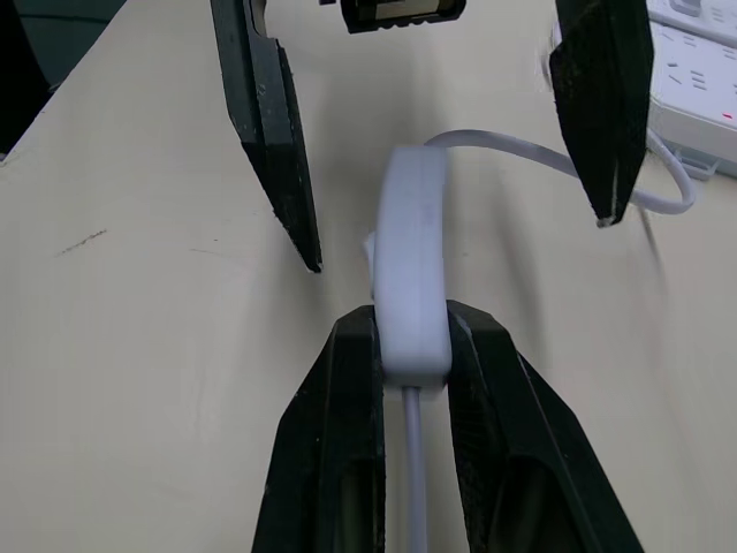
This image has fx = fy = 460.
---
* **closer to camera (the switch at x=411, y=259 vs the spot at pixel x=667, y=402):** switch at x=411, y=259
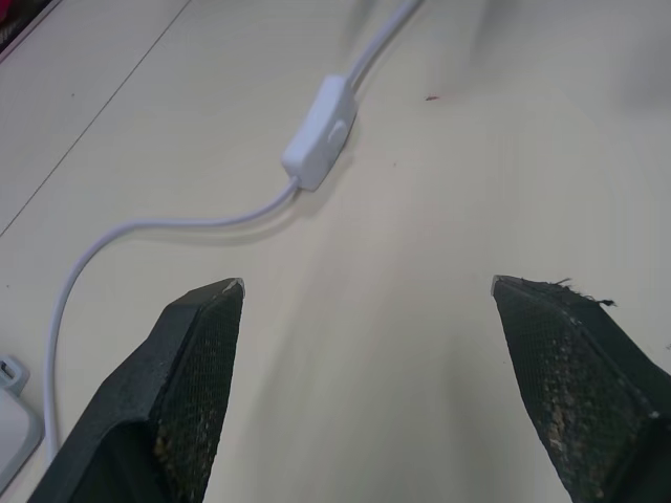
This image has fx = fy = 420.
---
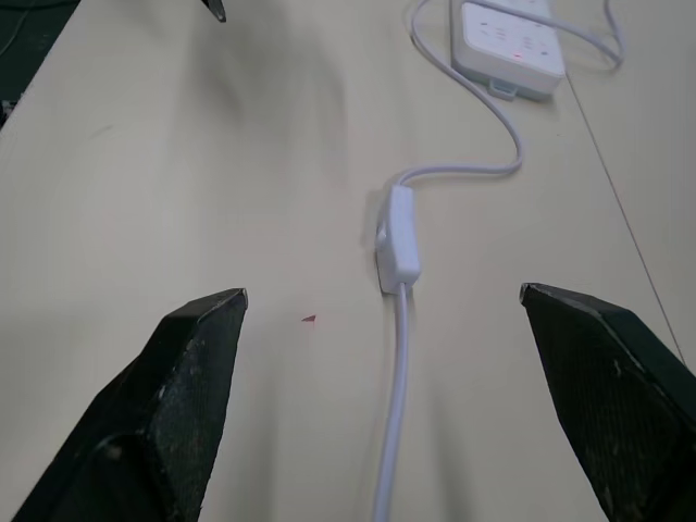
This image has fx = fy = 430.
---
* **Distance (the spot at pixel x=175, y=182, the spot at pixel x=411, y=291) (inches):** 5.4
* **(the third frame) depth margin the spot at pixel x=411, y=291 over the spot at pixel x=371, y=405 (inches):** 1.4
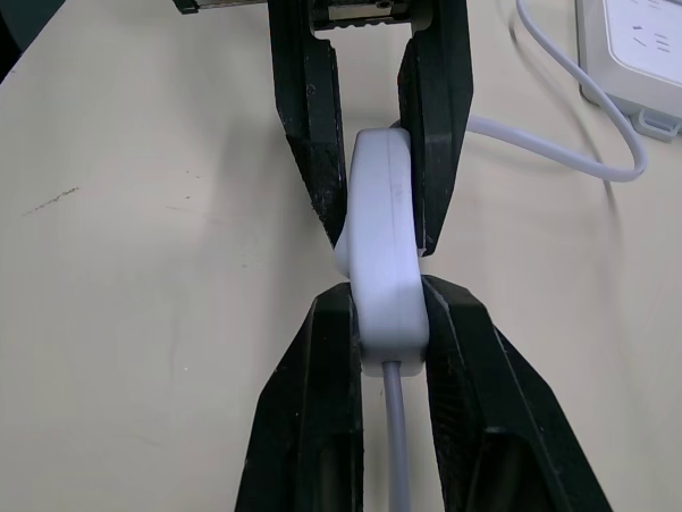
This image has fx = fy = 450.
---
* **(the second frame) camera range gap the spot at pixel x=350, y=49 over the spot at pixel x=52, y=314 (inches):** 1.3
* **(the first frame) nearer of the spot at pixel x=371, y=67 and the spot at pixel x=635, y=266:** spot at pixel x=635, y=266
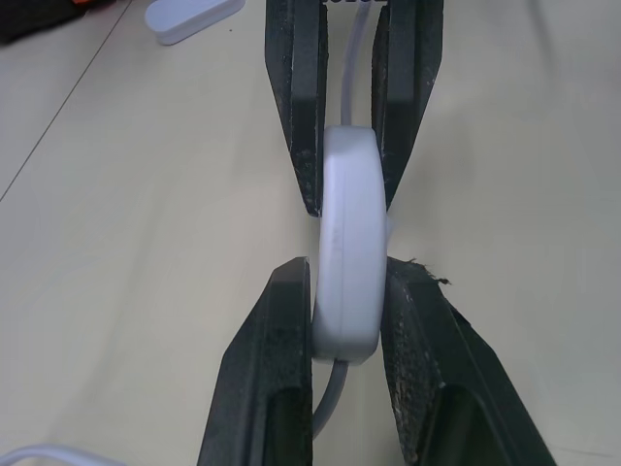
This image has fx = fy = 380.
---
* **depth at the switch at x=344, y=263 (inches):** 3.0
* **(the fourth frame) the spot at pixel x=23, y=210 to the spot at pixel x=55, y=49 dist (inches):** 3.3
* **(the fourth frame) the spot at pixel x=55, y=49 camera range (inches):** 7.6
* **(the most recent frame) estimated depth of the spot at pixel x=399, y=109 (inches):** 3.6
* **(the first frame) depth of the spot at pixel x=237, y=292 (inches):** 6.3
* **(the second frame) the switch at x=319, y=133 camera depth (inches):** 7.9
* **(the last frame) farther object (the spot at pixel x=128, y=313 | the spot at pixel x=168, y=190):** spot at pixel x=168, y=190
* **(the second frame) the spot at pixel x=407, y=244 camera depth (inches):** 7.2
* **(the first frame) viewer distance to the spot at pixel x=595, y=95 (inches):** 4.1
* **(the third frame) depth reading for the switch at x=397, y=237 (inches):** 8.8
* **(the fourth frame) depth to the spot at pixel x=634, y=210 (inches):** 8.3
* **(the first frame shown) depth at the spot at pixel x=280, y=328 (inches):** 6.2
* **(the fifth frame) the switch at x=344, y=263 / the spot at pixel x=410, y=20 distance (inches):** 2.6
